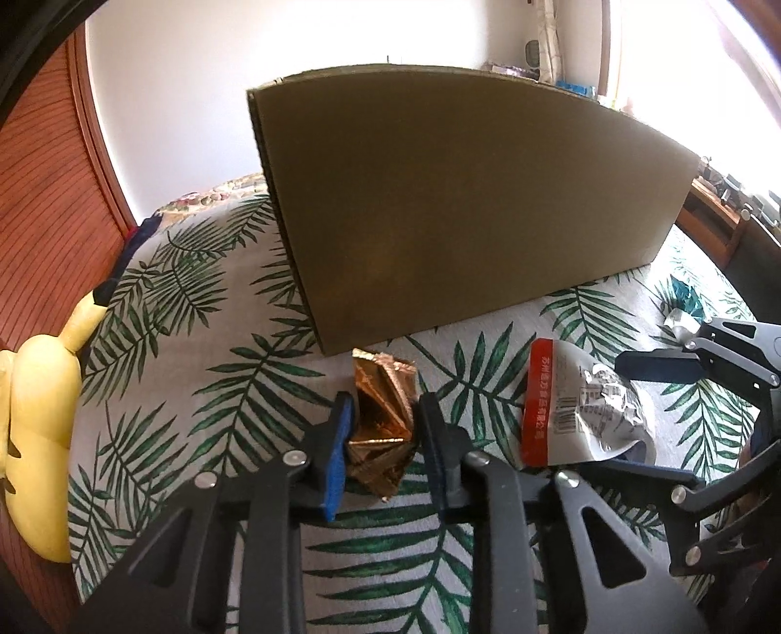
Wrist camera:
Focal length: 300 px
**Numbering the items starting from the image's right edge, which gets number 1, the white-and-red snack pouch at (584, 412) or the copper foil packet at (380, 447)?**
The white-and-red snack pouch

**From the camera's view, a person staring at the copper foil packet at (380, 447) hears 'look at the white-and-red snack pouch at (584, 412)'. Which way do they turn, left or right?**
Right

